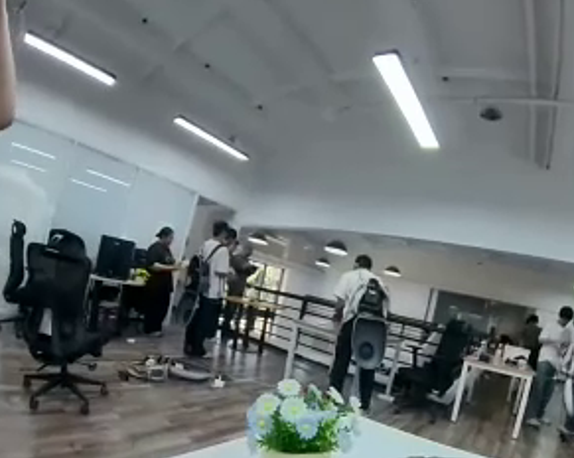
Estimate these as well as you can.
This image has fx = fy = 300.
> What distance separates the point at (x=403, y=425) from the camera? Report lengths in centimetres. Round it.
About 225 cm
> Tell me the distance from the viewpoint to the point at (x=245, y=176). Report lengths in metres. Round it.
About 6.53 m
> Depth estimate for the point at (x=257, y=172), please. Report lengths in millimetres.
About 6653 mm
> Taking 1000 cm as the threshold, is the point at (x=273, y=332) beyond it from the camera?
No
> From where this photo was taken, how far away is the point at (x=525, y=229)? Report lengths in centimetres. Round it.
About 290 cm
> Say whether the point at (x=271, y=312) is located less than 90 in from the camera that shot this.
No
